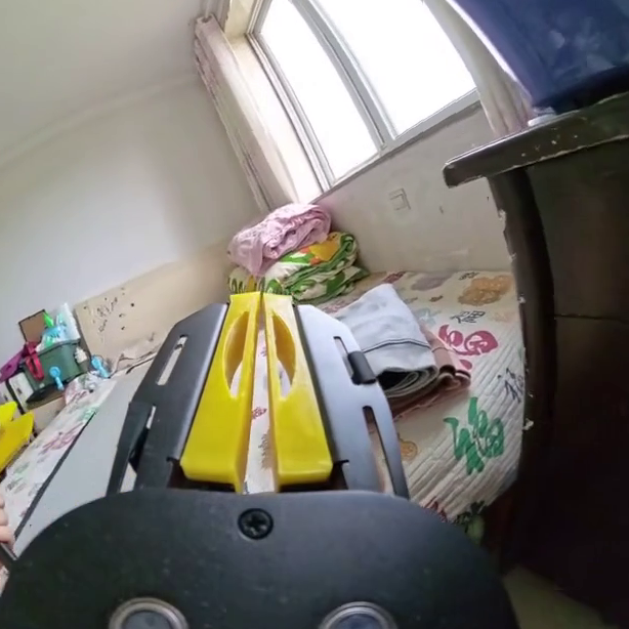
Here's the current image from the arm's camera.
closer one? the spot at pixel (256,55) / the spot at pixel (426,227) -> the spot at pixel (426,227)
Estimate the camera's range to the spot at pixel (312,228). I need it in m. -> 1.90m
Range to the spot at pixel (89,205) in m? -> 2.23m
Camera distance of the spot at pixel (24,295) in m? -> 2.01m
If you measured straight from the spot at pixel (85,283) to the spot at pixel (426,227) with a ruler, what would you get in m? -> 2.95m
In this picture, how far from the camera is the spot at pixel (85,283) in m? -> 2.28m
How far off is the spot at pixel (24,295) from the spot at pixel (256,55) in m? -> 3.32m
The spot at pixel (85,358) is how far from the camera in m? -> 2.15m
